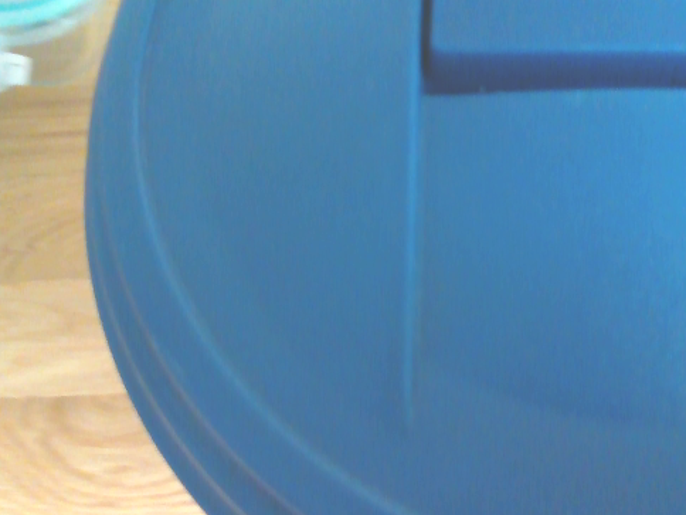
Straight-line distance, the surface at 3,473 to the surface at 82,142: 15 cm.
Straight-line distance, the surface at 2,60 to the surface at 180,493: 20 cm.
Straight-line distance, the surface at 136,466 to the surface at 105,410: 3 cm.
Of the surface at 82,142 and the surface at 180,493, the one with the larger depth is the surface at 82,142.
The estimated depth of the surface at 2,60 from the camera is 38 cm.
